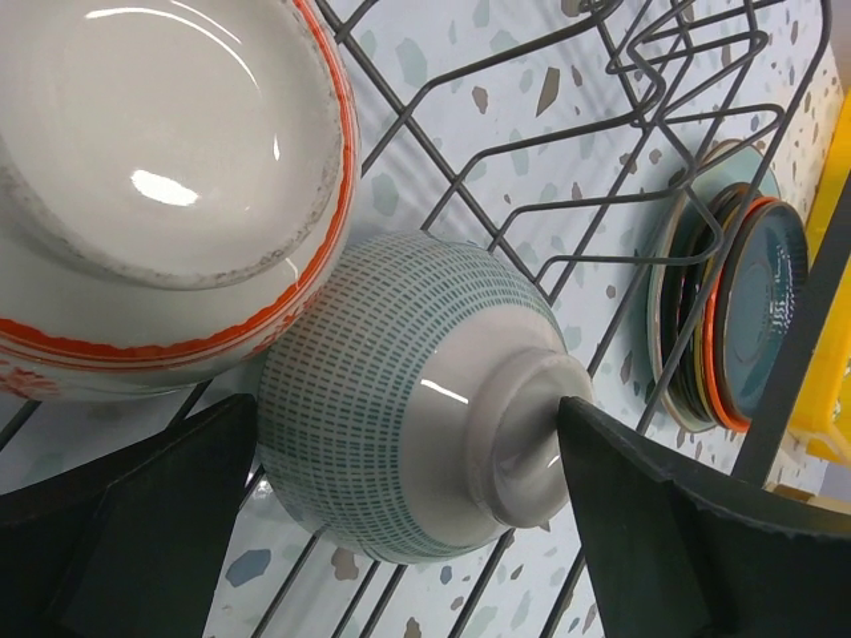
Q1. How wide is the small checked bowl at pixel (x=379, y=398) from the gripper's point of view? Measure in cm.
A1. 7.9 cm

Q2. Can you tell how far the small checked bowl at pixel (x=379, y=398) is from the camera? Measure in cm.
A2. 12.2 cm

